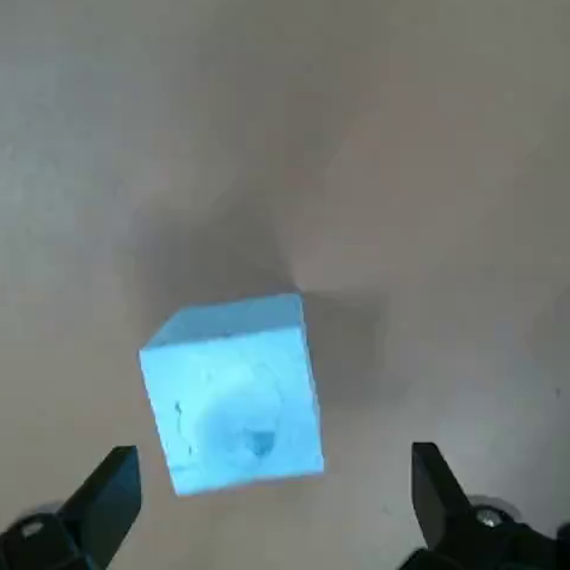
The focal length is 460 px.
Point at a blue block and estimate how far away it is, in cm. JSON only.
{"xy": [225, 367], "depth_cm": 16.7}
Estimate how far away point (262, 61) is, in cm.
19.8
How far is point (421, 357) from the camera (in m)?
0.225
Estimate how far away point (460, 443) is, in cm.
23.5
